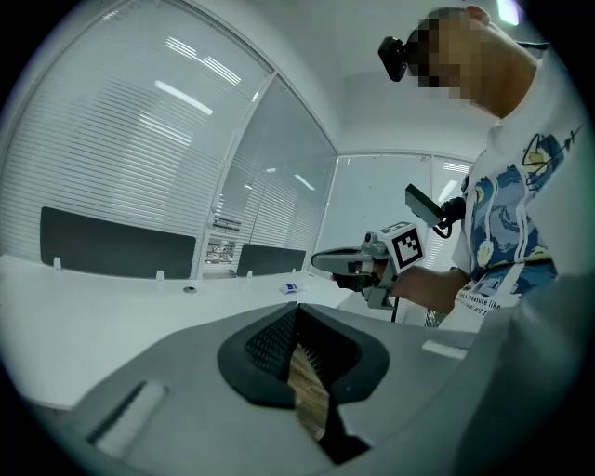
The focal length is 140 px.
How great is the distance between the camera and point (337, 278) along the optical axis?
0.258 meters

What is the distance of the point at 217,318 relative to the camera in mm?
465

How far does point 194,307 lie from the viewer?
467 millimetres

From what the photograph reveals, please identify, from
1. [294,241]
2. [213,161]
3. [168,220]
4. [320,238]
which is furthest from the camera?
[320,238]

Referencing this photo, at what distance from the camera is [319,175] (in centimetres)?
147.0

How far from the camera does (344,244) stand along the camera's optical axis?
1517 mm

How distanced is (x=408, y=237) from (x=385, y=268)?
0.202 ft

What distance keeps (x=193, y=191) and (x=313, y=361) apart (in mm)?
826

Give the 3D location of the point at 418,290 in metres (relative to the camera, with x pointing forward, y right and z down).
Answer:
(0.215, 0.239, 0.110)

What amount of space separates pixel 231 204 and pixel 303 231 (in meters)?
0.814

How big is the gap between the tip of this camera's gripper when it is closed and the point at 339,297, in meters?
1.095

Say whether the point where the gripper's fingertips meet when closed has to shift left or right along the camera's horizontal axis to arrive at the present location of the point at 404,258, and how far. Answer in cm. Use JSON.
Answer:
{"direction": "right", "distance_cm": 16.1}

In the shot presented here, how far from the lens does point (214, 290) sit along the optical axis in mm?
650

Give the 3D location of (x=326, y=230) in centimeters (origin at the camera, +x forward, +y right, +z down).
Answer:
(166.4, 35.2, -5.7)

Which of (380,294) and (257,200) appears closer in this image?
(380,294)

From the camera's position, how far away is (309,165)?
1.298m

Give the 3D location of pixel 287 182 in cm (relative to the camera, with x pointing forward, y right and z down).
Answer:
(113.5, -8.2, -43.9)

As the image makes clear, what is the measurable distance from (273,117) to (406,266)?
1.203m

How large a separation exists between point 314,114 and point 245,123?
829 millimetres

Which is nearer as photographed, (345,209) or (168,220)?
(168,220)

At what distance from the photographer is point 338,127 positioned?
1.606 m

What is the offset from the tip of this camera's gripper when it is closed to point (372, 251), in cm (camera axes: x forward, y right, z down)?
(9.8, 11.1, -2.7)

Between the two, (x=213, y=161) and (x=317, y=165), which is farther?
(x=317, y=165)

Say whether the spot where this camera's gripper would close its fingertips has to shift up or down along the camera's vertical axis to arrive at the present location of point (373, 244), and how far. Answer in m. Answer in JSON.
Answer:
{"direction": "up", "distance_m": 0.037}

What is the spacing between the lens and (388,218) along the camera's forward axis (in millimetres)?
1282

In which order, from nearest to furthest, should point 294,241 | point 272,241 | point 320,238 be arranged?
1. point 272,241
2. point 294,241
3. point 320,238

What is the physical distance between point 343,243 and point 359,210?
1.324 feet
